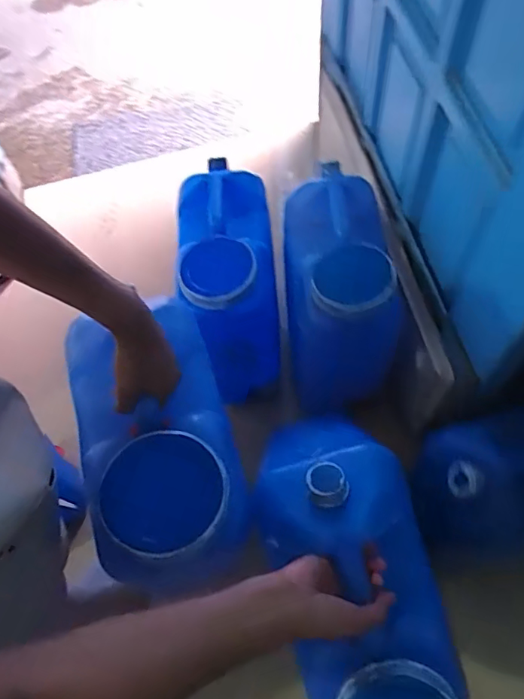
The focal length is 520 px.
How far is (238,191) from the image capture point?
0.881 metres

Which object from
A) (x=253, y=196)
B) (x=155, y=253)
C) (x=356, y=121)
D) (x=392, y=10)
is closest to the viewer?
(x=392, y=10)

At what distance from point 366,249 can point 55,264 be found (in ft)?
1.580

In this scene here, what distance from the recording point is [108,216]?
1.366 metres

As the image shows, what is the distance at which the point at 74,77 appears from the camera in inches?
69.44

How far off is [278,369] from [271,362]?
0.179 feet

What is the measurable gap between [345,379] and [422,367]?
140 mm

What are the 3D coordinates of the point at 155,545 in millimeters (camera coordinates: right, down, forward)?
(-96, 176, 470)

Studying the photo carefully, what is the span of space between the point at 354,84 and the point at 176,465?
0.838 meters

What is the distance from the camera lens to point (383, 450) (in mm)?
578

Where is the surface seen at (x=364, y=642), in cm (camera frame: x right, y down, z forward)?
(10.2, 29.0, 51.7)

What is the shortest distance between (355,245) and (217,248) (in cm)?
21.1

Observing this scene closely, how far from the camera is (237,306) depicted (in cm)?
79.9

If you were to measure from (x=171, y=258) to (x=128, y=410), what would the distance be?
2.730 feet

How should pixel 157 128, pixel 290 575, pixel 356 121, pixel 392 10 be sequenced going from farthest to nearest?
pixel 157 128
pixel 356 121
pixel 392 10
pixel 290 575

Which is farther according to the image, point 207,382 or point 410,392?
point 410,392

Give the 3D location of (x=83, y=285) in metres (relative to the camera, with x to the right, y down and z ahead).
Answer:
(-0.158, -0.057, 0.465)

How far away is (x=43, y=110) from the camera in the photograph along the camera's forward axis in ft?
5.675

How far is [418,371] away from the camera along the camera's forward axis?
0.947 m

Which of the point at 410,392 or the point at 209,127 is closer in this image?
the point at 410,392

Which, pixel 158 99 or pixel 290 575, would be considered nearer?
pixel 290 575

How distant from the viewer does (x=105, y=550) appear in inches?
21.19

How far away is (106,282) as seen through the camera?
47.9cm
